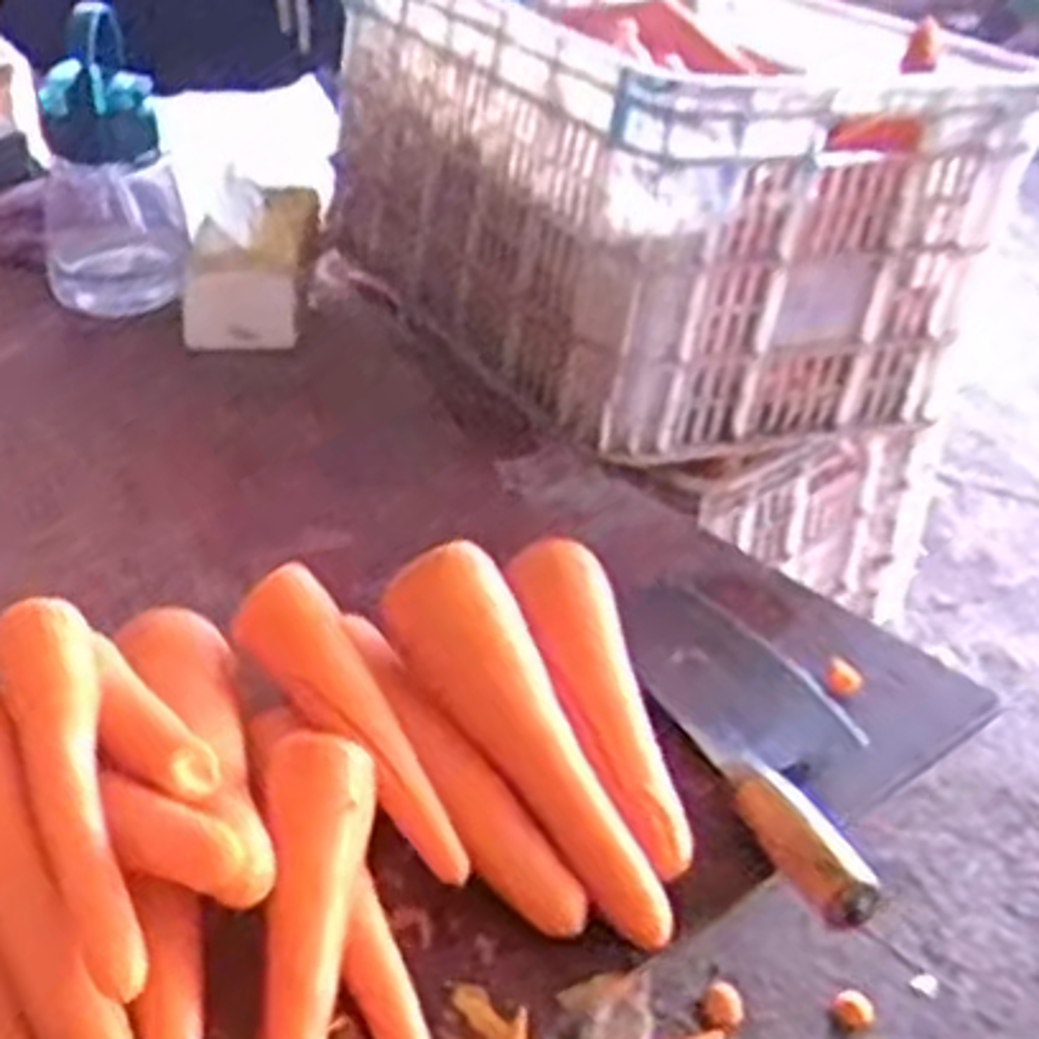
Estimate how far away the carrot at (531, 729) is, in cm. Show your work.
Edge pixels: (416, 559), (663, 946)
True size ~ 22.0 cm
Size in the image = sqrt((663 - 416)**2 + (946 - 559)**2) = 459 px
Focal length ~ 1510 px
Distance = focal length * true size / size in the image = 1510 * 22.0 / 459 = 72.4 cm
